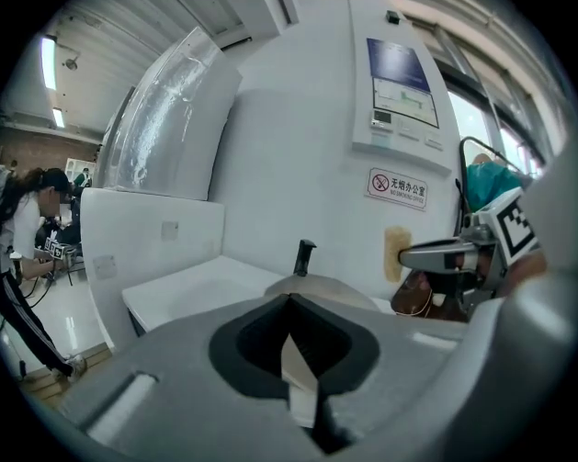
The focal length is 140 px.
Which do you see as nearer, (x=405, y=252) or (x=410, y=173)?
(x=405, y=252)

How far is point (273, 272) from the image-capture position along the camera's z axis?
554mm

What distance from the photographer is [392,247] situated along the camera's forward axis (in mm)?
171

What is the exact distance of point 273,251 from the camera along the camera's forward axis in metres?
0.551

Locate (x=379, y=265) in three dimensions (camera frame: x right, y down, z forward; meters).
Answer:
(0.336, 0.132, 0.458)

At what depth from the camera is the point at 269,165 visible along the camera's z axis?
1.755 feet

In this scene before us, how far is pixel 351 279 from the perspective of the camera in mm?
485

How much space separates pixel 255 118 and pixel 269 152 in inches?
8.40

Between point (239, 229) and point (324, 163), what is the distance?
44.3cm

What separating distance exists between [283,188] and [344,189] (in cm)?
23.0

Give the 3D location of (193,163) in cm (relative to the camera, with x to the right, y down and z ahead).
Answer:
(-36.3, -25.7, 43.1)

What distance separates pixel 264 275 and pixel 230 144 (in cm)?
62.0

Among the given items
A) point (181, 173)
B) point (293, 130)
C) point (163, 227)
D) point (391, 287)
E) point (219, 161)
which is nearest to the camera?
point (163, 227)

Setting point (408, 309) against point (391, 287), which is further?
point (391, 287)

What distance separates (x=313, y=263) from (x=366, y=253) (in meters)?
0.199

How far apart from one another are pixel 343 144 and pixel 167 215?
659 mm

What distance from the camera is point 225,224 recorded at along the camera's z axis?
598 millimetres

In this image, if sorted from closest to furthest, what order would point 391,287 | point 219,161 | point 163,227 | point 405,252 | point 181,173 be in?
point 405,252 → point 163,227 → point 181,173 → point 391,287 → point 219,161

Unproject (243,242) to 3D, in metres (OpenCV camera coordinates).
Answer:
(-0.199, 0.048, 0.582)

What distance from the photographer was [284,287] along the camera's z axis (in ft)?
1.071

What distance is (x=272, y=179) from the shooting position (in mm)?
535

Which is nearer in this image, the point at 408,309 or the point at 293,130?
the point at 408,309

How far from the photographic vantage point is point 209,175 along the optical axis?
0.523 metres
